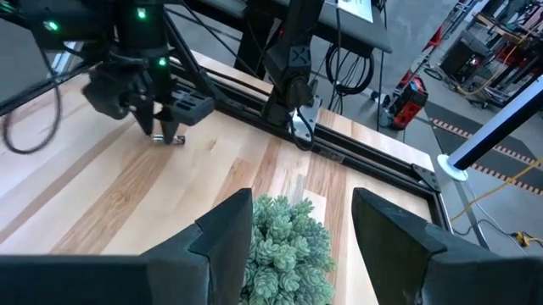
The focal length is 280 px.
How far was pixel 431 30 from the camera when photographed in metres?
1.866

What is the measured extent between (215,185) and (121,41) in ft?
0.750

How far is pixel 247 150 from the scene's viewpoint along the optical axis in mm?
505

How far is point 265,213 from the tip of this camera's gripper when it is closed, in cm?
17.1

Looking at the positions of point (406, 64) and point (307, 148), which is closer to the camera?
point (307, 148)

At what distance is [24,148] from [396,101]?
254.7 cm

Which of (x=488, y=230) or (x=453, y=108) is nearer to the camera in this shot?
(x=488, y=230)

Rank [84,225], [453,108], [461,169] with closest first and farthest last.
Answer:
[84,225], [461,169], [453,108]

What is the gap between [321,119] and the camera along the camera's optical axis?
651 mm

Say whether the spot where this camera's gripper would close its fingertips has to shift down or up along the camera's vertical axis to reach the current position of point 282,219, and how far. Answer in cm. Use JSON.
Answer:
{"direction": "down", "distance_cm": 4.0}

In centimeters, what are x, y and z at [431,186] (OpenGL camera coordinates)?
(33.5, -6.8, -58.4)

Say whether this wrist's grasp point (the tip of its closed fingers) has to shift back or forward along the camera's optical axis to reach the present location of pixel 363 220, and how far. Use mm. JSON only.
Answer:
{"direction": "back", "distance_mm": 17}

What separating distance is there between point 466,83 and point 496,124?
8.202ft

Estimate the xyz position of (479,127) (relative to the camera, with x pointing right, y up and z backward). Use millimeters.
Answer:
(2495, 335, -3312)

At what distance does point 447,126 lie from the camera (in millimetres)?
3016

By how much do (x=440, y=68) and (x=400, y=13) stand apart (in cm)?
335.3

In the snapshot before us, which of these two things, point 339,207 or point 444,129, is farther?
point 444,129

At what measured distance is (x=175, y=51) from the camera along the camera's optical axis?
0.488 metres

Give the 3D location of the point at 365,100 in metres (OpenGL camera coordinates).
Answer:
(0.923, 0.557, -2.797)

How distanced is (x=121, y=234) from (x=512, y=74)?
529.1cm

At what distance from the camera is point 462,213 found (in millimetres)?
2034

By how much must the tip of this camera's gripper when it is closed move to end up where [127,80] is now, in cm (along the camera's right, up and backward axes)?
(-18.5, 10.6, -21.5)

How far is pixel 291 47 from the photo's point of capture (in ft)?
1.486

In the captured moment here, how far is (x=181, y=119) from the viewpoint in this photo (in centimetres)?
35.7

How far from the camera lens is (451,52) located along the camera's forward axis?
4420 mm

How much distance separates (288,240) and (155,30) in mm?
284

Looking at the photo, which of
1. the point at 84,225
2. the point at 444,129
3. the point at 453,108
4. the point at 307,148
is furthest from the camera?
the point at 453,108
